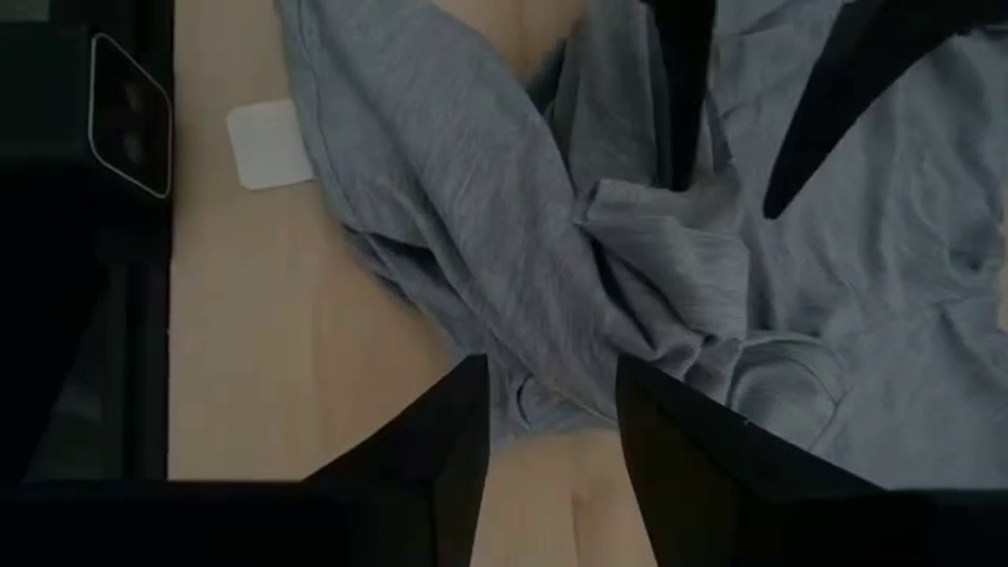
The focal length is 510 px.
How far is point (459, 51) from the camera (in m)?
0.177
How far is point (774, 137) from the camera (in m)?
0.255
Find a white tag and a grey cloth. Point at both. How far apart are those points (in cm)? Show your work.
White tag: pixel (271, 156), depth ≈ 20.5 cm
Grey cloth: pixel (816, 314), depth ≈ 24.2 cm
Offset across the image ≈ 25.1 cm
Depth offset = 24.2 − 20.5 = 3.7 cm
Distance = √(offset across the image² + depth offset²) = √(25.1² + 3.7²) = 25.4 cm
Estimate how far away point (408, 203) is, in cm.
17.6
